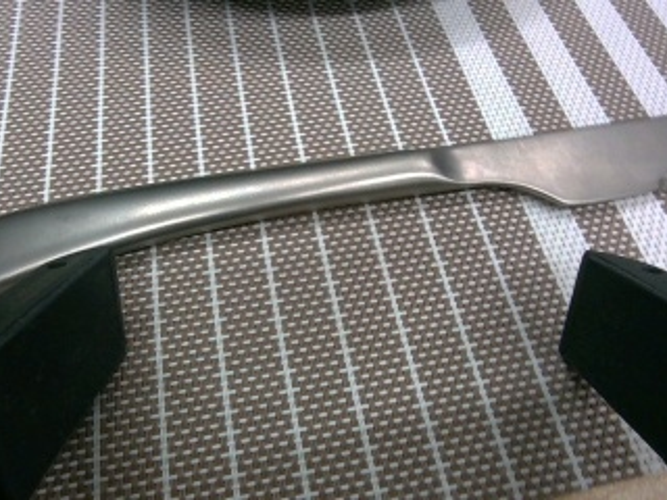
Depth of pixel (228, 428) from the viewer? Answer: Its depth is about 88 mm.
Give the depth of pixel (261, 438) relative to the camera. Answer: 88 mm, roughly.
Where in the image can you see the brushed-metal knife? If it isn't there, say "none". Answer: (328, 192)
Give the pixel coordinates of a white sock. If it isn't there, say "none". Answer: none
